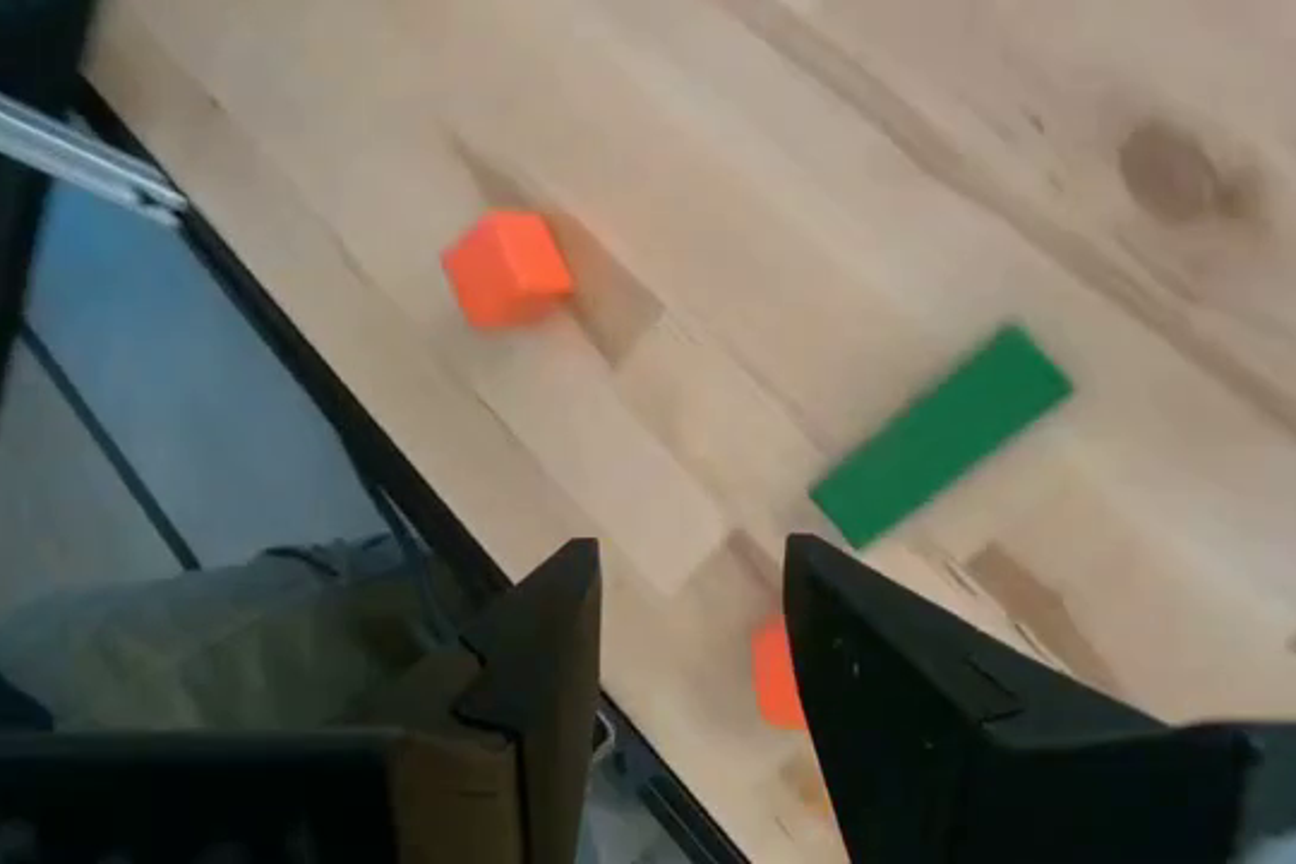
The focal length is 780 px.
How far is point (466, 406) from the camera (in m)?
0.32
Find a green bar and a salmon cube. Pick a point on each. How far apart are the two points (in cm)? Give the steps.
Green bar: pixel (942, 433), depth ≈ 22.7 cm
Salmon cube: pixel (505, 265), depth ≈ 26.6 cm
Offset in the image plane ≈ 14.5 cm
Depth offset = 26.6 - 22.7 = 3.9 cm
Straight-line distance = sqrt(offset in the image plane^2 + depth offset^2) = sqrt(14.5^2 + 3.9^2) = 15.0 cm
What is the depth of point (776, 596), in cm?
26.5
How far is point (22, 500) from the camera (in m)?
1.89
